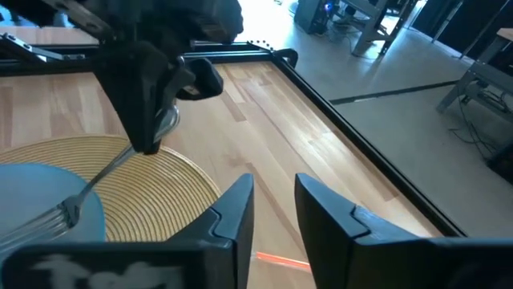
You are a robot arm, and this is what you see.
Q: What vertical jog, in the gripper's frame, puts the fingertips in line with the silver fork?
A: You need 10.7 centimeters down.
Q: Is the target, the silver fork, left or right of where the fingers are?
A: That's left.
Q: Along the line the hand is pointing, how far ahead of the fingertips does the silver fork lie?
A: 11.2 centimeters.
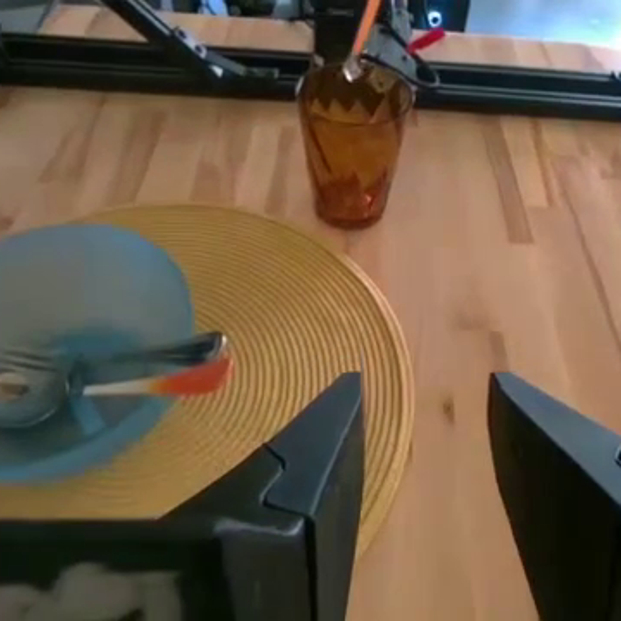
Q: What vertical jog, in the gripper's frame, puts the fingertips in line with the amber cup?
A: You need 3.4 centimeters up.
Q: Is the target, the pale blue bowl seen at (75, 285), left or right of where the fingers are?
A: That's left.
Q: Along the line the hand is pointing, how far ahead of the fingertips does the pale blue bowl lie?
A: 26.0 centimeters.
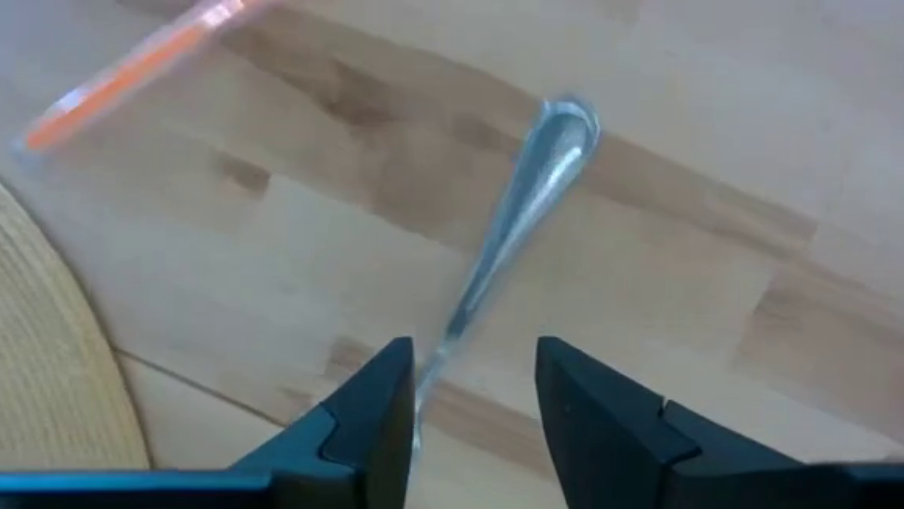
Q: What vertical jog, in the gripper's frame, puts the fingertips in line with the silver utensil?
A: You need 4.0 centimeters up.
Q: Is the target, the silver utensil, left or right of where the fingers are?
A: That's right.
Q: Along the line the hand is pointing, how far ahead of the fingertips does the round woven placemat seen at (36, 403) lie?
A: 7.1 centimeters.
